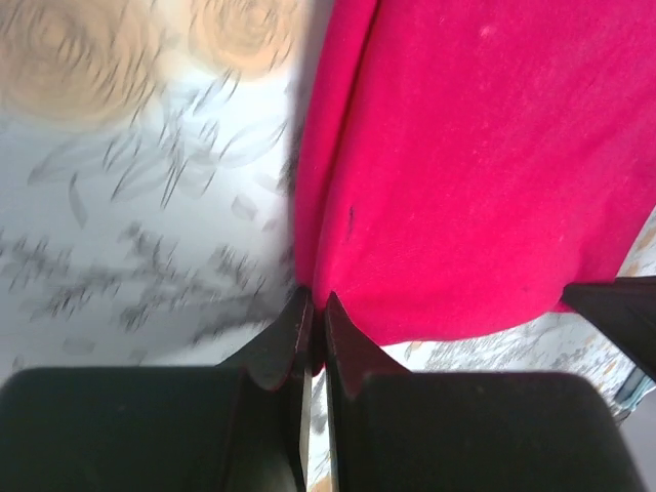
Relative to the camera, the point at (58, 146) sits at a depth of 9.0 cm.
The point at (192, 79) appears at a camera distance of 9.7 cm.
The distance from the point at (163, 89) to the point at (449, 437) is 9.6 cm.
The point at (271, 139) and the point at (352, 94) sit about 2.7 cm from each other.
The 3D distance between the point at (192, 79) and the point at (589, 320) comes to 27.5 cm.
